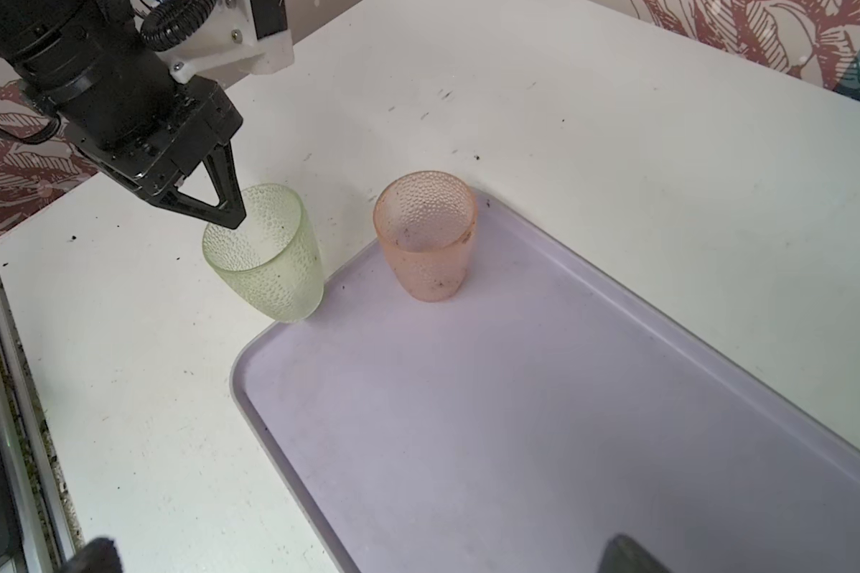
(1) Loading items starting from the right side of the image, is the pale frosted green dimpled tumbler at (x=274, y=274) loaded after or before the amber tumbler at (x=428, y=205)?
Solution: after
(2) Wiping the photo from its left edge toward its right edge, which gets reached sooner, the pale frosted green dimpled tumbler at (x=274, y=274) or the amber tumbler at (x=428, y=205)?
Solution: the pale frosted green dimpled tumbler
